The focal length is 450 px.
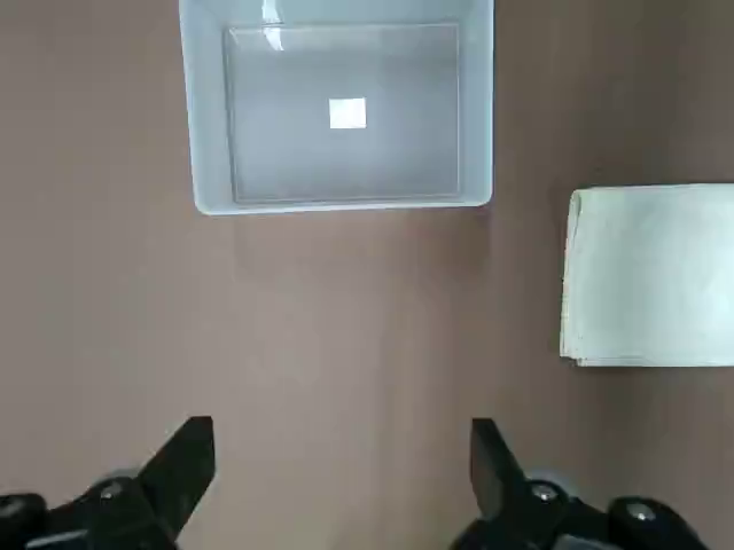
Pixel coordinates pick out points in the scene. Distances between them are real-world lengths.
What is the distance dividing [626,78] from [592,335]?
13.04 inches

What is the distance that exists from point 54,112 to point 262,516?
2.020 ft

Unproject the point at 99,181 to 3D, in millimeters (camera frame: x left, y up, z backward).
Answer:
(353, 131, -577)

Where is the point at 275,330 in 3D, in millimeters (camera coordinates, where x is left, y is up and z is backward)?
(126, -67, -605)

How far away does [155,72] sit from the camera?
0.557 m

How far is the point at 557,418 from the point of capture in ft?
2.038

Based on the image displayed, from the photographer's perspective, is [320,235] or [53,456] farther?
[53,456]

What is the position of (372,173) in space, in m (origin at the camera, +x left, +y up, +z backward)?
(-0.004, 0.140, -0.577)

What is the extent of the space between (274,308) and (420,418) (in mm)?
253

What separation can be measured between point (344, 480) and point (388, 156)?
0.455 metres

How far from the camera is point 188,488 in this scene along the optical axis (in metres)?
0.124

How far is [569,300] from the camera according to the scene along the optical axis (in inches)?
23.15

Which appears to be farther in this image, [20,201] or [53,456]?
[53,456]

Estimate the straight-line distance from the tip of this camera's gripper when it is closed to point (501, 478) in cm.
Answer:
6.4

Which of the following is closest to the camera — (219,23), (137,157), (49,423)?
(219,23)

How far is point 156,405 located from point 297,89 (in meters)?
0.470

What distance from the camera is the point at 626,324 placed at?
590 millimetres

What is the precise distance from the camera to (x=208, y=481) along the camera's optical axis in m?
0.138

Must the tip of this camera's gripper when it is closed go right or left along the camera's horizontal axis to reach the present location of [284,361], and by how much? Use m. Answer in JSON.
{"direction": "left", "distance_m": 0.107}

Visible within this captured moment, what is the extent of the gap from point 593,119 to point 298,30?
15.33 inches

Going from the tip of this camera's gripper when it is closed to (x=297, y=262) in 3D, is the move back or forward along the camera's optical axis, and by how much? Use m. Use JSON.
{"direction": "forward", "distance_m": 0.436}

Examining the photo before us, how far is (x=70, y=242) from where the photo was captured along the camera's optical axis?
589 millimetres

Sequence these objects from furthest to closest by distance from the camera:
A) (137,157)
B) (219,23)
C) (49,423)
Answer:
(49,423) > (137,157) > (219,23)

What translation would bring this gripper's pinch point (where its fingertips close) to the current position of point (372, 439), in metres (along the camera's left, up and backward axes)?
(-0.013, -0.172, -0.469)

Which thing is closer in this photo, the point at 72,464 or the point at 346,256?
the point at 346,256

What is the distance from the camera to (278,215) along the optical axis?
22.97 inches

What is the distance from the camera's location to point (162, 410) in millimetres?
622
